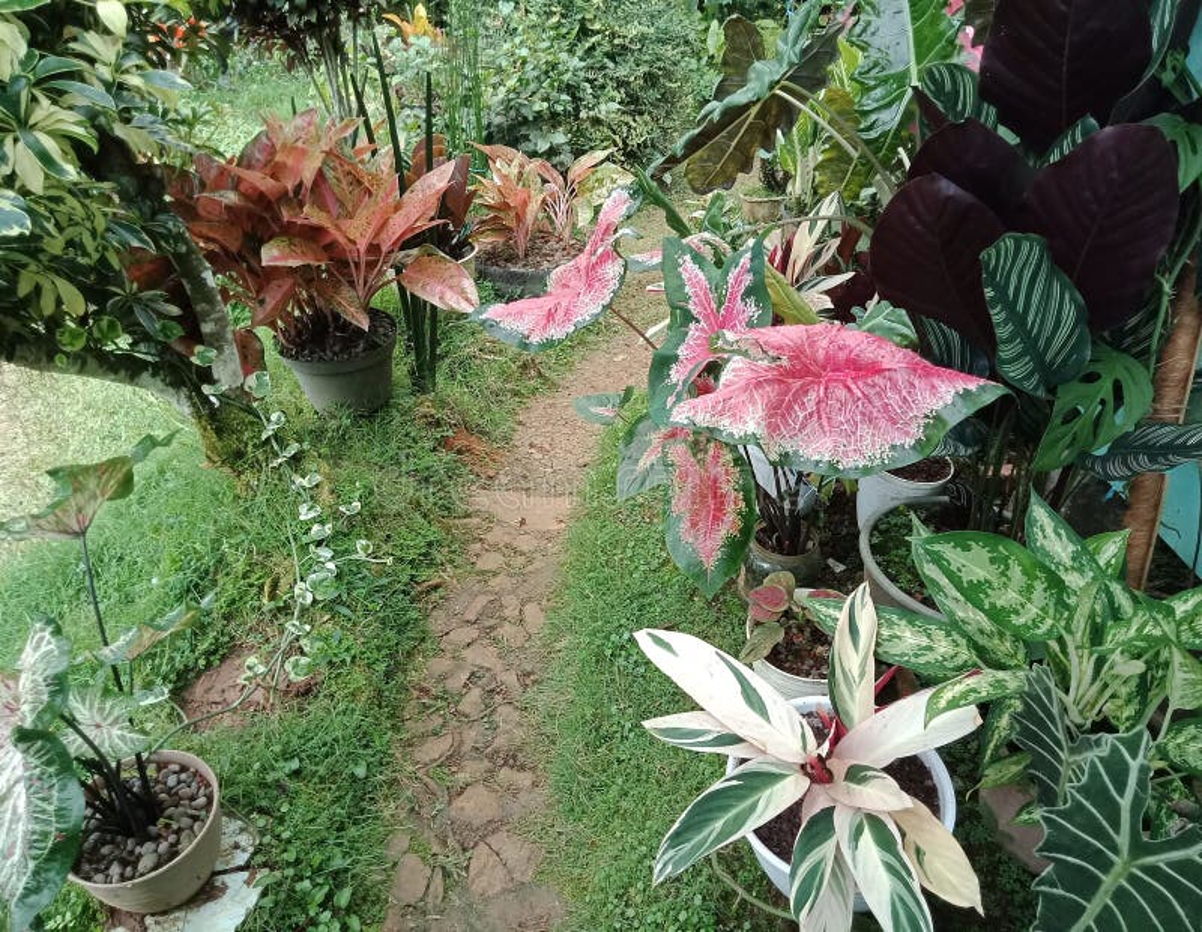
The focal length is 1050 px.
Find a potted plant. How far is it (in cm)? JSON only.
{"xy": [322, 248], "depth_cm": 206.3}
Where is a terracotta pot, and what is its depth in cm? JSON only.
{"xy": [181, 868], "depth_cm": 131.0}
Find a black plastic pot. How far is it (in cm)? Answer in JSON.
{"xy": [352, 373], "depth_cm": 217.6}
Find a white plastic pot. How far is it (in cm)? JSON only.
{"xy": [930, 762], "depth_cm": 129.7}
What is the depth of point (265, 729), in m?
1.610
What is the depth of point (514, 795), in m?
1.612
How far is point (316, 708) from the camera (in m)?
1.651
